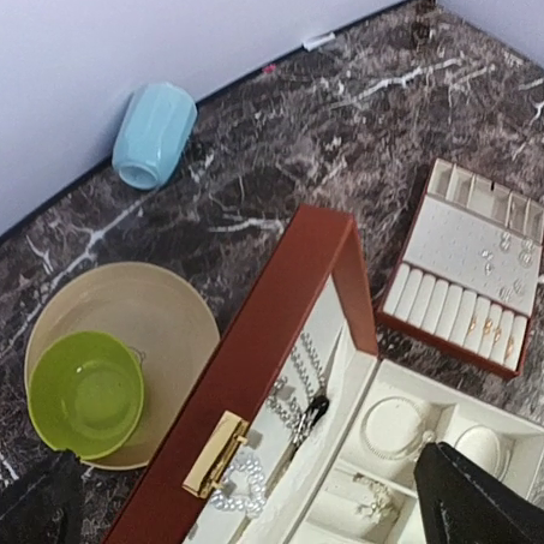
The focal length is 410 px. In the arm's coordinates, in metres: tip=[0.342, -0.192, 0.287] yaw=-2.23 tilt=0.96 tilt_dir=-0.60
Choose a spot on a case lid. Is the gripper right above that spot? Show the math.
Case lid: pixel (320, 246)
Where the gripper would land: (270, 478)
Gap right in the image ≈ 0.027 m
Gap up in the image ≈ 0.092 m
Image right, in the arm's axes = (cos(yaw), sin(yaw)) = (cos(-2.23), sin(-2.23)) = (-0.612, -0.790)
Image up, in the arm's axes = (-sin(yaw), cos(yaw)) = (0.790, -0.612)
Move = gap right * image right + gap up * image up = 0.027 * (-0.612, -0.790) + 0.092 * (0.790, -0.612) = (0.056, -0.078) m
New position = tip + move = (0.342, -0.192) + (0.056, -0.078) = (0.398, -0.270) m
Length of the move = sqrt(0.056^2 + (-0.078)^2) = 0.096 m
Lined up (within 0.02 m)? 0.096 >= 0.02, so no
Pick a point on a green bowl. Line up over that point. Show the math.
Green bowl: pixel (85, 387)
Where the gripper would land: (270, 478)
Gap right in the image ≈ -0.173 m
Gap up in the image ≈ 0.080 m
Image right, in the arm's axes = (cos(yaw), sin(yaw)) = (cos(-2.23), sin(-2.23)) = (-0.612, -0.790)
Image up, in the arm's axes = (-sin(yaw), cos(yaw)) = (0.790, -0.612)
Move = gap right * image right + gap up * image up = -0.173 * (-0.612, -0.790) + 0.080 * (0.790, -0.612) = (0.169, 0.088) m
New position = tip + move = (0.342, -0.192) + (0.169, 0.088) = (0.511, -0.104) m
Length of the move = sqrt(0.169^2 + 0.088^2) = 0.191 m
Already lined up (within 0.02 m)? 0.191 >= 0.02, so no
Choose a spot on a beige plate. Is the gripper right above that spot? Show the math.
Beige plate: pixel (138, 303)
Where the gripper would land: (270, 478)
Gap right in the image ≈ -0.130 m
Gap up in the image ≈ 0.168 m
Image right, in the arm's axes = (cos(yaw), sin(yaw)) = (cos(-2.23), sin(-2.23)) = (-0.612, -0.790)
Image up, in the arm's axes = (-sin(yaw), cos(yaw)) = (0.790, -0.612)
Move = gap right * image right + gap up * image up = -0.130 * (-0.612, -0.790) + 0.168 * (0.790, -0.612) = (0.212, 0.000) m
New position = tip + move = (0.342, -0.192) + (0.212, 0.000) = (0.554, -0.192) m
Length of the move = sqrt(0.212^2 + 0.000^2) = 0.212 m
Lined up (within 0.02 m)? 0.212 >= 0.02, so no
